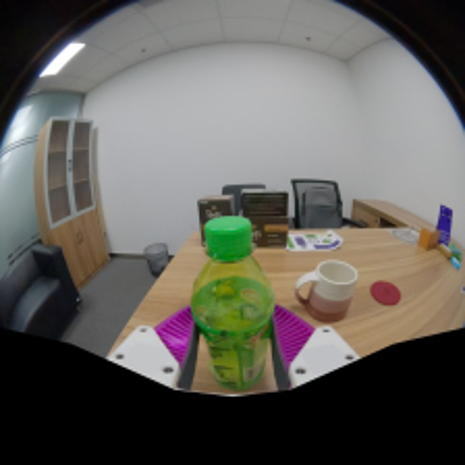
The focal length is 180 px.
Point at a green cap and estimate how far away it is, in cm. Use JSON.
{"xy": [229, 237], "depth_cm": 9.0}
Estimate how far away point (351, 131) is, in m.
1.35
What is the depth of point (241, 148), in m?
1.54
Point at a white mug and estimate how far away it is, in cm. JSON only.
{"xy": [329, 287], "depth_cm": 23.2}
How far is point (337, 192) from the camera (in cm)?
128.4
